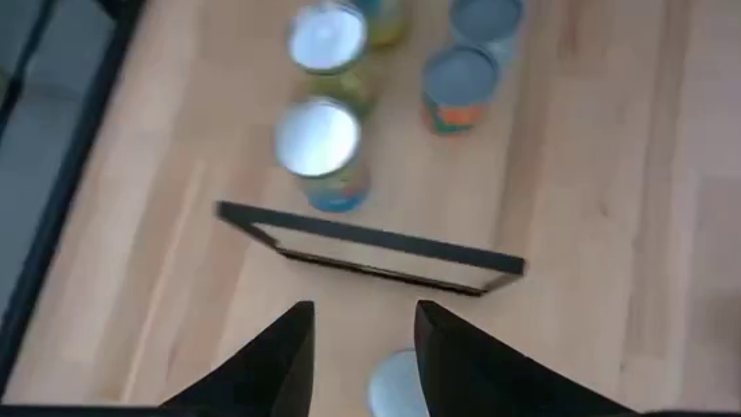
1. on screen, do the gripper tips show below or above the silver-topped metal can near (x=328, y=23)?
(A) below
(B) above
A
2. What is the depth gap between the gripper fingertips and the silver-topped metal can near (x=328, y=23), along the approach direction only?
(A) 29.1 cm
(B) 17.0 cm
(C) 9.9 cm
A
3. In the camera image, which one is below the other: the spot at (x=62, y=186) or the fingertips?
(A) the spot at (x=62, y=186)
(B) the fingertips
B
